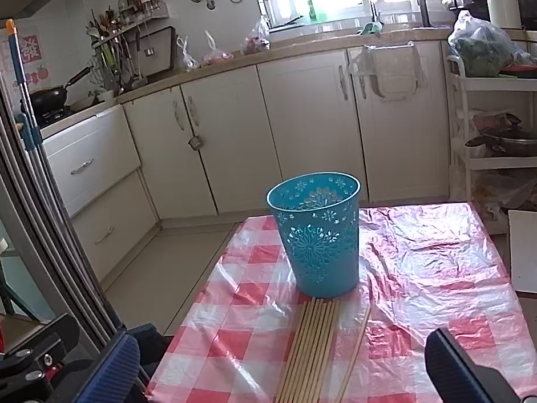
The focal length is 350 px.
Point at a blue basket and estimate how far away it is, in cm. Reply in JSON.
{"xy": [303, 218], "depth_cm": 45.0}
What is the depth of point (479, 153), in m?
1.06
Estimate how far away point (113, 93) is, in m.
1.82
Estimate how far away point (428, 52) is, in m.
1.11
